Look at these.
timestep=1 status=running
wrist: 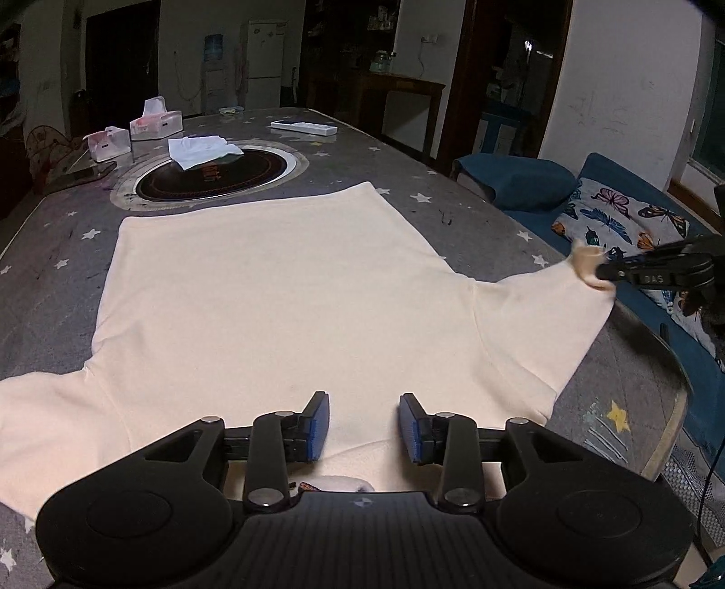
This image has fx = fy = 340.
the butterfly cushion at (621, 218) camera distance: 1.081 meters
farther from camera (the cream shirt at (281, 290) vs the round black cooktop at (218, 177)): the round black cooktop
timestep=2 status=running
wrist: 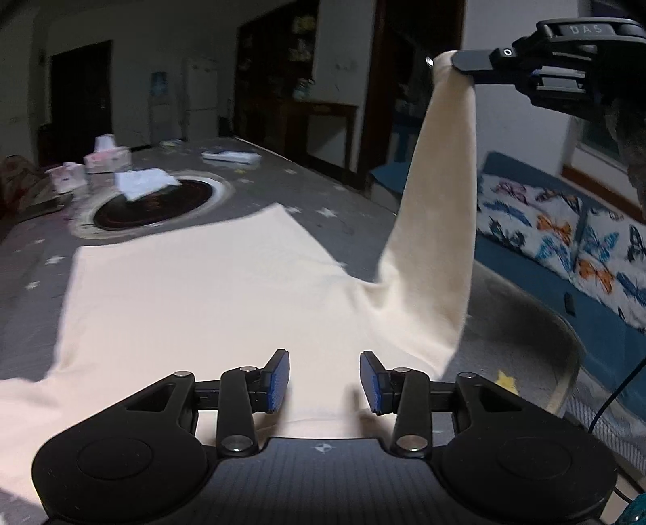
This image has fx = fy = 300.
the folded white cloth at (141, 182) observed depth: 0.521 meters
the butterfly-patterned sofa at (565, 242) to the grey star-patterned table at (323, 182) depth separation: 0.479 meters
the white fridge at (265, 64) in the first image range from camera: 3.269 meters
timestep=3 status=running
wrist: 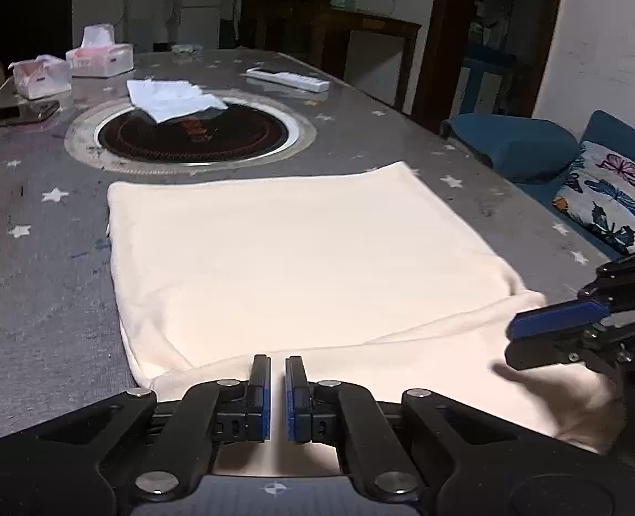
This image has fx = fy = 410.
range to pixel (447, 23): 2.177 meters
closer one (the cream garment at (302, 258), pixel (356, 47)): the cream garment at (302, 258)
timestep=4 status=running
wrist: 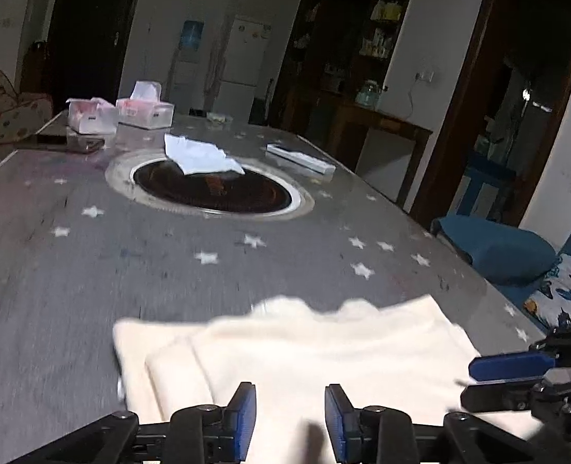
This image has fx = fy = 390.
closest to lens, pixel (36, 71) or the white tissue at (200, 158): the white tissue at (200, 158)
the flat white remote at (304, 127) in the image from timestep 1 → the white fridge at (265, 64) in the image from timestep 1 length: 4.068 meters
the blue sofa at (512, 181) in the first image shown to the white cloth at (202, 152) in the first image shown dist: 1.066 meters
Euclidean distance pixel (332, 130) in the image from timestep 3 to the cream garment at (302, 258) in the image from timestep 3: 0.295 meters
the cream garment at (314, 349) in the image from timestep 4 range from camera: 0.240 meters
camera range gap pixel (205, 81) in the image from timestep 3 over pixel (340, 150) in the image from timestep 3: 0.200 meters
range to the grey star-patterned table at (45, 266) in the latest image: 0.276 meters
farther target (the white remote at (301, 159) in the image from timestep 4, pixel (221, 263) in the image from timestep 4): the white remote at (301, 159) in the image from timestep 4
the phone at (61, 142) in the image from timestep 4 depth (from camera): 0.592 meters
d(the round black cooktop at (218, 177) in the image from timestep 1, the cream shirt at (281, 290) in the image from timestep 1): 0.301 meters
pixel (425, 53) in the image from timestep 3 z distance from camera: 2.317 meters
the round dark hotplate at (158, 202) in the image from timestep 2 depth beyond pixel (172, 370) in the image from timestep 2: 0.274 meters
